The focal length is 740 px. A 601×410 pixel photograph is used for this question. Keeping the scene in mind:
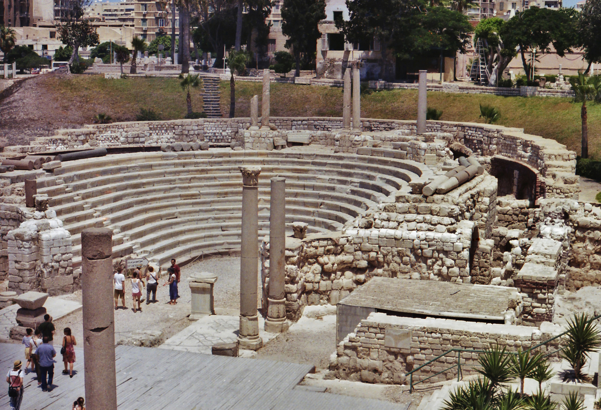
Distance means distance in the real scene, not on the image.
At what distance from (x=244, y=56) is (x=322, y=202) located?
26077mm

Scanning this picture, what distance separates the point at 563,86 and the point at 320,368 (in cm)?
3813

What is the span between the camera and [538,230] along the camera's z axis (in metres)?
20.9

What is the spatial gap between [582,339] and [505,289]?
16.6ft

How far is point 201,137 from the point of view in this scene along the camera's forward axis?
39688 mm

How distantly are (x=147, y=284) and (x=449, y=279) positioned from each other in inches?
330

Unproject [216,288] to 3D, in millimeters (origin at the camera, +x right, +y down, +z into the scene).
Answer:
(-2582, 2552, 22766)

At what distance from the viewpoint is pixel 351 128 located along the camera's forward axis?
33.2 meters

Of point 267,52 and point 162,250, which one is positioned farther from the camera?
point 267,52

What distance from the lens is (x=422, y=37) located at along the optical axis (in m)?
55.9

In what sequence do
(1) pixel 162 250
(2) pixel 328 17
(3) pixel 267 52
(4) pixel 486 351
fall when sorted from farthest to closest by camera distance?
(3) pixel 267 52 → (2) pixel 328 17 → (1) pixel 162 250 → (4) pixel 486 351

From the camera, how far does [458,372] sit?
1205 centimetres

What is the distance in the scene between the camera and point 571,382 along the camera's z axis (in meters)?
10.5

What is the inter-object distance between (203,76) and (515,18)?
2463 centimetres

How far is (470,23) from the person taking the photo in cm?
6812

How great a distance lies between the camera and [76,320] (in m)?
19.3

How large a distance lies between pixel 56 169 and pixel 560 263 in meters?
16.6

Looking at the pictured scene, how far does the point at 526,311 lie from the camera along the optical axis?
15.9 metres

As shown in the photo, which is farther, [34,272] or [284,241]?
[34,272]

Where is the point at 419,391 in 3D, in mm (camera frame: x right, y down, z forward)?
(2125, 3327, 13250)

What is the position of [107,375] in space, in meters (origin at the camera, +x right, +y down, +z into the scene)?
(-2.43, 2.16, 9.40)

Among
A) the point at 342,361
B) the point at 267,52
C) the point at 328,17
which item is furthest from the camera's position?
the point at 267,52

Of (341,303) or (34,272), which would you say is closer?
(341,303)
